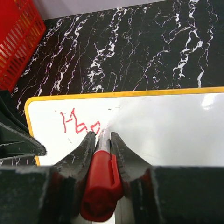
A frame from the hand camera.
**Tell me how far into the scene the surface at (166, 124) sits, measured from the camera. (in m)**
About 0.211 m.

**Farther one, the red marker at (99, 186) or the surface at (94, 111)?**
I think the surface at (94, 111).

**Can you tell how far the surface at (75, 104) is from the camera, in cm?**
Roughly 23.5 cm from the viewpoint.

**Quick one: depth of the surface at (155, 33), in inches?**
19.0 in, roughly.

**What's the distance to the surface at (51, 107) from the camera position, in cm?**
Close to 24.6 cm.

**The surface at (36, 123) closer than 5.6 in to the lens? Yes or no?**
no

